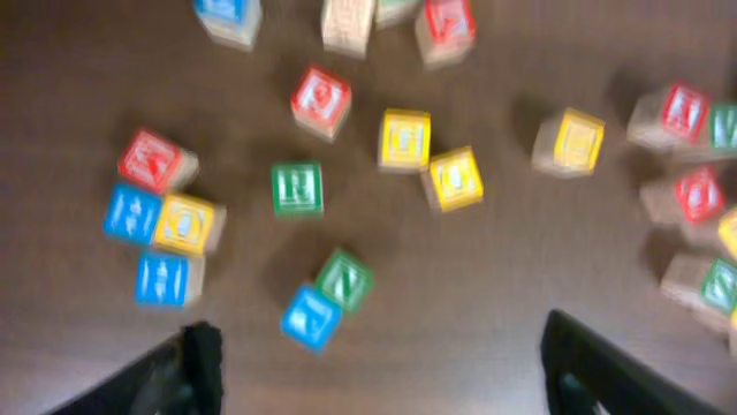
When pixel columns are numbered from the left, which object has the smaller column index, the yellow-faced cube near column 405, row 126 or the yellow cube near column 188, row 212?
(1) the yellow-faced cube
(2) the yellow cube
(2) the yellow cube

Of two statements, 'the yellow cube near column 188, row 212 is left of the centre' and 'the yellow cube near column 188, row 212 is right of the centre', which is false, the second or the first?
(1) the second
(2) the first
(1) the second

